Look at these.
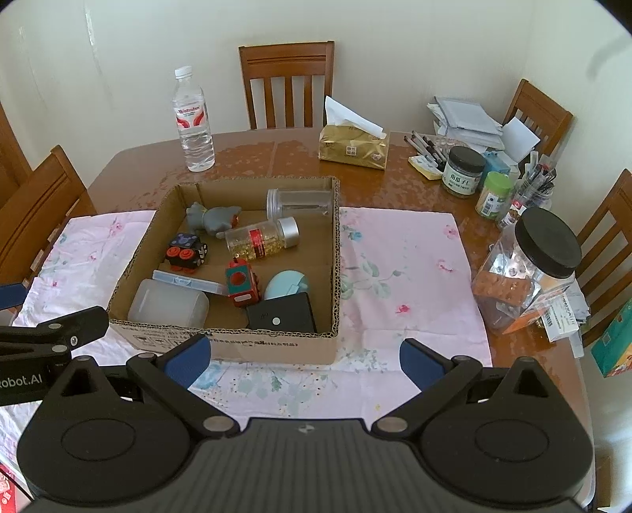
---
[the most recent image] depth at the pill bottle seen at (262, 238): 359 mm.
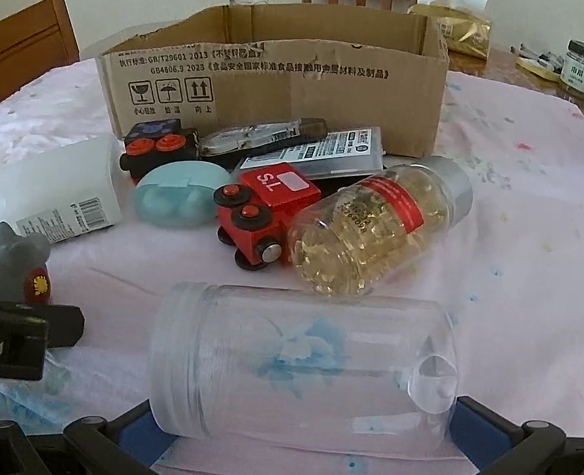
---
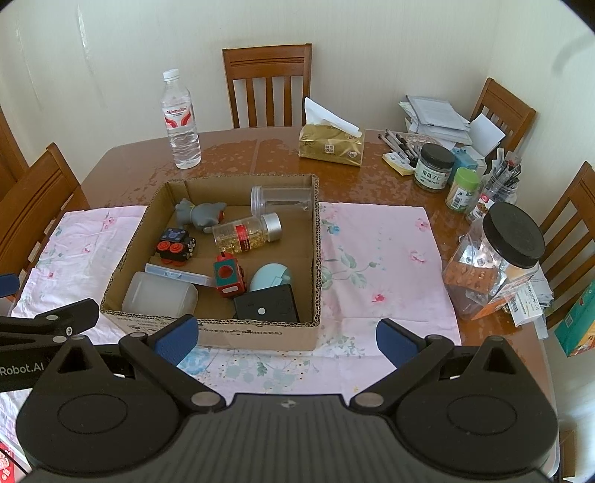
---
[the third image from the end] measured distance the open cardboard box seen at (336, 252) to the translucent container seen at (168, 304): 194 mm.
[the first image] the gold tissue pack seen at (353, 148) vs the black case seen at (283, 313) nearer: The black case.
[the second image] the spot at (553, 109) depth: 394 mm.
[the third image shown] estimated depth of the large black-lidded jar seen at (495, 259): 253 mm.
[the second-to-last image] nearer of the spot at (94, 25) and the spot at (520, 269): The spot at (520, 269).
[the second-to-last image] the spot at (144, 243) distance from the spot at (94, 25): 1668 mm.
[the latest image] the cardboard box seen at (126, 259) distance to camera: 321 mm.
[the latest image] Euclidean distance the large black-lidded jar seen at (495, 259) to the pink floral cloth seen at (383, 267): 166 mm.
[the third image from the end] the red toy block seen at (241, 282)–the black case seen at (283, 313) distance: 57 mm.
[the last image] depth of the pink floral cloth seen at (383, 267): 385 mm.
